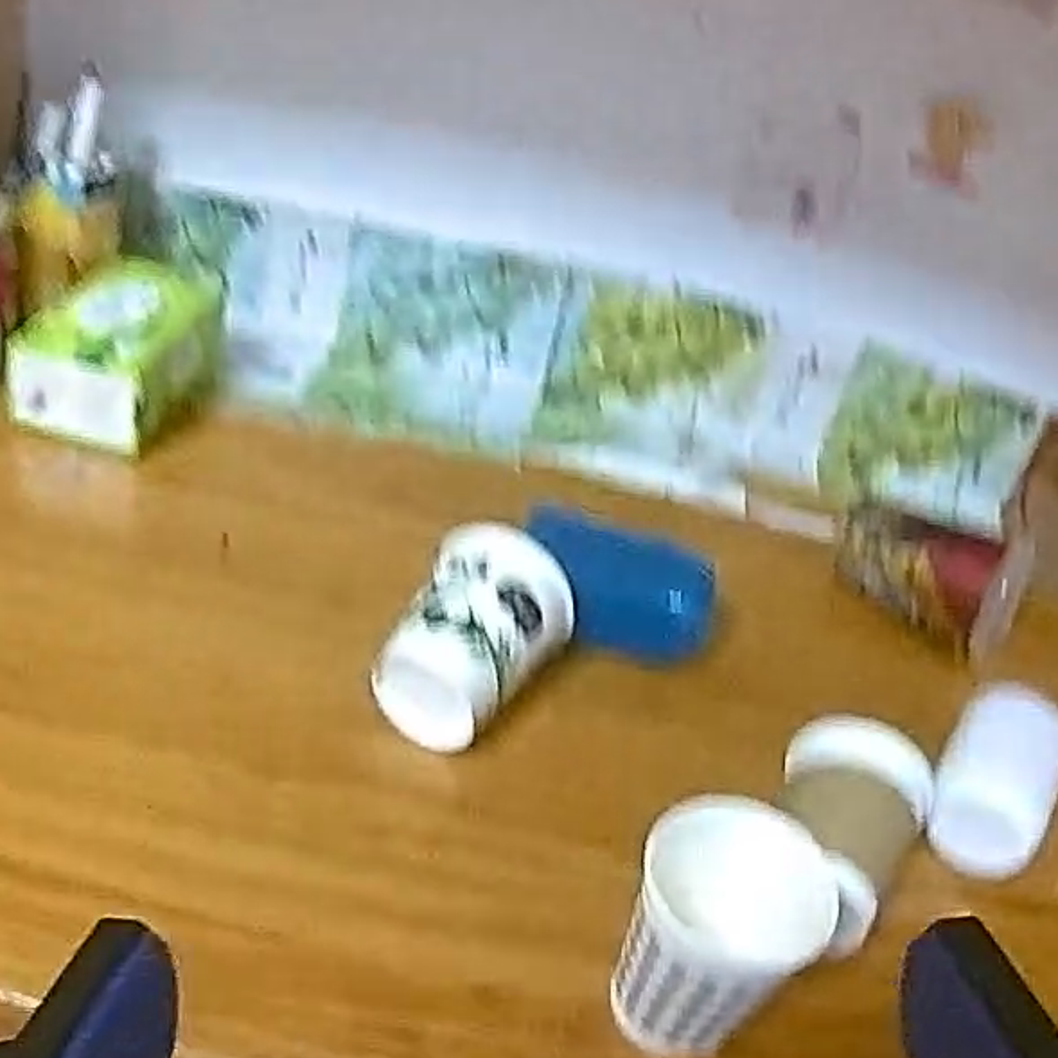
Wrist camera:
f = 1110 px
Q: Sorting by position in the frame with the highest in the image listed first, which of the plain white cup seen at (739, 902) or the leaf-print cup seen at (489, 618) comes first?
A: The leaf-print cup.
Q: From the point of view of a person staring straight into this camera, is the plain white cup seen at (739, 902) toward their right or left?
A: Left.
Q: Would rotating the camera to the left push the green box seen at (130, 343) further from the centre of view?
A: No.
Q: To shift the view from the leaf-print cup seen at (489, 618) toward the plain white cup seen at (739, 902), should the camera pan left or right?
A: Right.
